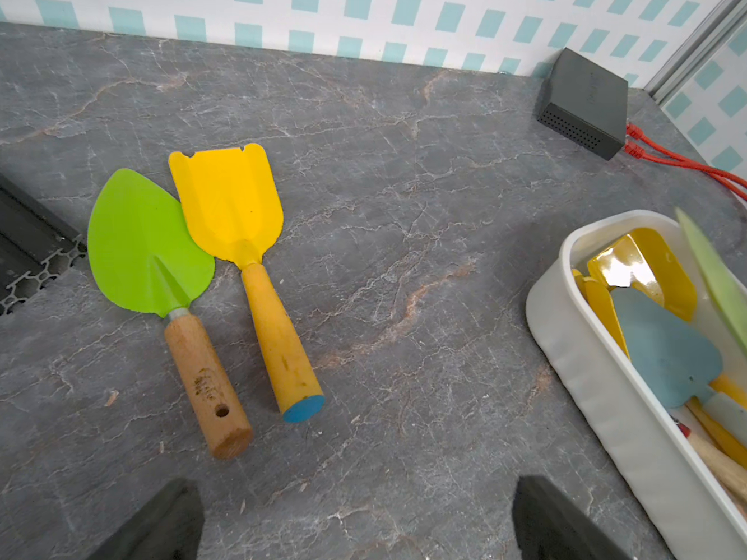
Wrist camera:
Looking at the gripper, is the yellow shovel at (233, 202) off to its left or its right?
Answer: left
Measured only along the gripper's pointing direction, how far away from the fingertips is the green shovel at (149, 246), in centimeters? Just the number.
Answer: 17.8
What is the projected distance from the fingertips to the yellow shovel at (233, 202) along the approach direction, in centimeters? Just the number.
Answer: 21.9
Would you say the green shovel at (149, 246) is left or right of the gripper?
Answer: left
